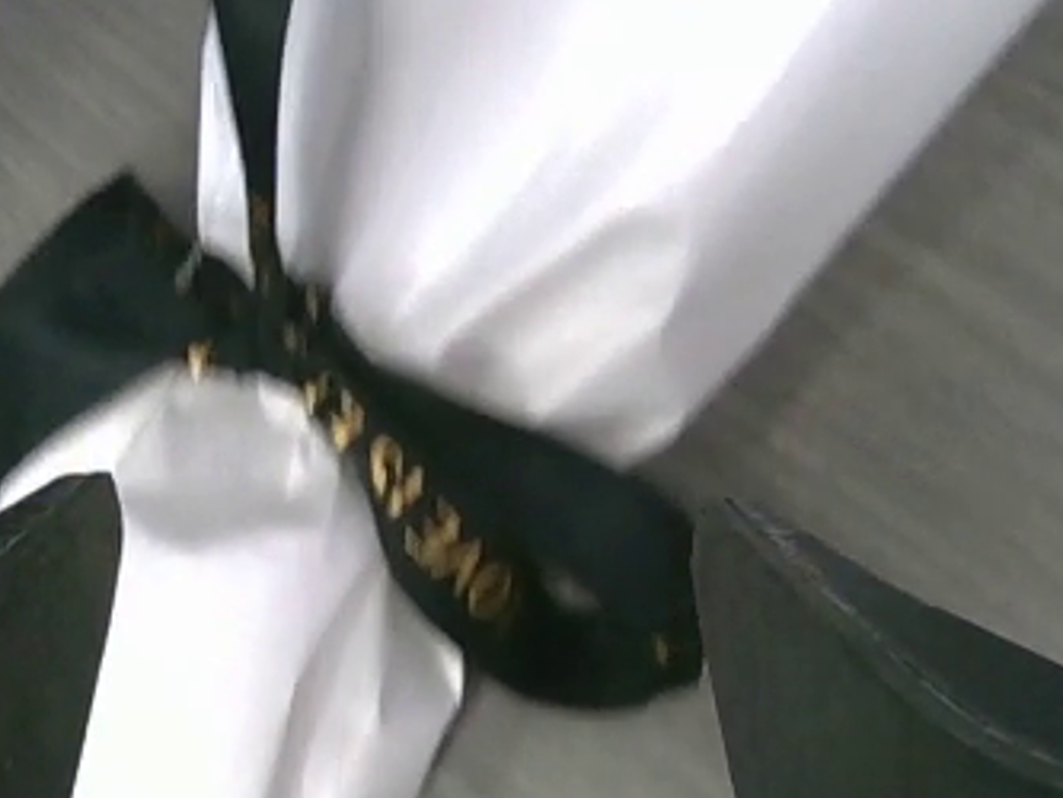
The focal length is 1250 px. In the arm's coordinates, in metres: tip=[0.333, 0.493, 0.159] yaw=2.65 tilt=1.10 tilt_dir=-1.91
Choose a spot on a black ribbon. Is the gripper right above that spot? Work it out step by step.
Black ribbon: at (541, 553)
Where the gripper would land: (547, 568)
Error right in the image: about -0.001 m
Error up in the image: about 0.003 m
Image right, in the arm's axes = (cos(yaw), sin(yaw)) = (cos(2.65), sin(2.65)) = (-0.882, 0.472)
Image up, in the arm's axes = (-sin(yaw), cos(yaw)) = (-0.472, -0.882)
Move = error right * image right + error up * image up = -0.001 * (-0.882, 0.472) + 0.003 * (-0.472, -0.882) = (-0.001, -0.003) m
Goal = tip + move = (0.333, 0.493) + (-0.001, -0.003) = (0.332, 0.490) m
Length of the move = sqrt((-0.001)^2 + (-0.003)^2) = 0.003 m
Lined up (within 0.02 m)? 0.003 < 0.02, so yes
